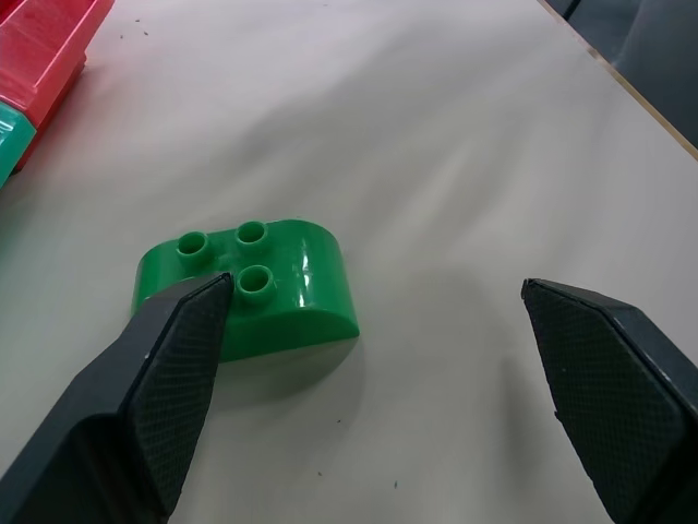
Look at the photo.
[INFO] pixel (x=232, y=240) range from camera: 10.9cm
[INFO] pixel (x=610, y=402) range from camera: 6.9cm
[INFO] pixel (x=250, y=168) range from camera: 17.0cm
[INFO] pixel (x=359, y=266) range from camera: 13.6cm
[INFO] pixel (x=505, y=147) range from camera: 17.1cm
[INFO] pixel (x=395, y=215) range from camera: 15.3cm
